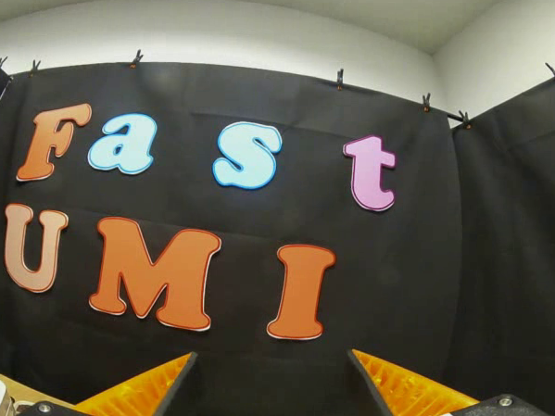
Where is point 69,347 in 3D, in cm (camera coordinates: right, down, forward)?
(-62.0, 46.3, 63.0)

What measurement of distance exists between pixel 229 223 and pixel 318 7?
2.047 m

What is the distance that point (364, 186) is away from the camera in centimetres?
87.1

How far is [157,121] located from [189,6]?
144.3cm

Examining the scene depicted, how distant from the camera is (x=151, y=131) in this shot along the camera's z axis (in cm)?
82.1

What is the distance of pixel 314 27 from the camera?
5.566 feet

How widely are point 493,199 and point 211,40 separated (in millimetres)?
1713

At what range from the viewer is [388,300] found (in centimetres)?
78.8

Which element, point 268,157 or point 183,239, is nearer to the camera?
point 183,239

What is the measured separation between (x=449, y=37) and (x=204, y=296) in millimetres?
2621

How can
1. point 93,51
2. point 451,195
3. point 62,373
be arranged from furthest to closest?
point 93,51, point 451,195, point 62,373

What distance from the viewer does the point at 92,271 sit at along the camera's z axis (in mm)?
693

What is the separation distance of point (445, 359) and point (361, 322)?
0.394 meters

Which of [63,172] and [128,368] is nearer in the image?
[128,368]

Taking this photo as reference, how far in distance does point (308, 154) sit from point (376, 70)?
51.80 inches

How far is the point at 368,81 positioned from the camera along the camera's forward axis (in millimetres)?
1661

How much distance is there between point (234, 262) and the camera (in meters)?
0.750

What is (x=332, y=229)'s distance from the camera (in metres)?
0.820

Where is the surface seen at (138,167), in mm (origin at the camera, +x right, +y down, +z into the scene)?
(-400, -138, 787)

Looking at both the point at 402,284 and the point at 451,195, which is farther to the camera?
the point at 451,195

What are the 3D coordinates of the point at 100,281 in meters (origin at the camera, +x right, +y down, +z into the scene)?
(-0.484, 0.221, 0.687)

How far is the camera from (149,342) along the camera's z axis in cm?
67.0

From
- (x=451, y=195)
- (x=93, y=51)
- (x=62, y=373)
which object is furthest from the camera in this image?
(x=93, y=51)
